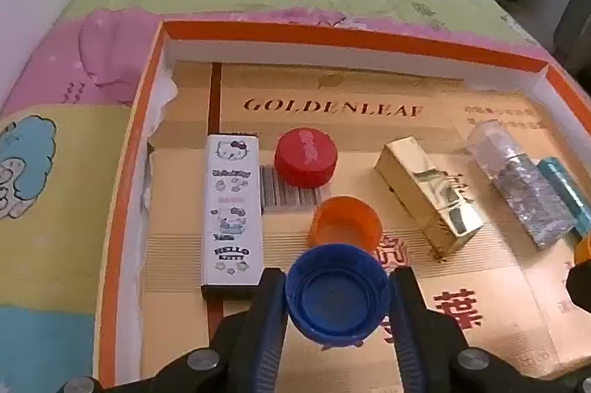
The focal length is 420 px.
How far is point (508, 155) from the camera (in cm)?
22.1
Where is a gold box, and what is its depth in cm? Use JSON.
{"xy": [430, 200], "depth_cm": 18.8}
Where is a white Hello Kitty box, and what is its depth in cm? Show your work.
Location: (231, 212)
Edge pixels: (203, 211), (262, 212)
Size in the image = sqrt((262 - 203)**2 + (212 - 211)**2) = 59 px
Physical size ~ 2.5 cm
Depth = focal length * physical size / size in the image = 420 * 2.5 / 59 = 17.8 cm
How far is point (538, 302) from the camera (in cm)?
18.4
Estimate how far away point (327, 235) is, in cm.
18.2
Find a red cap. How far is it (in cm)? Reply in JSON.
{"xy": [306, 158], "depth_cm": 19.4}
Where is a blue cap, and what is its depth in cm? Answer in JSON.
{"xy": [336, 300], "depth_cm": 11.8}
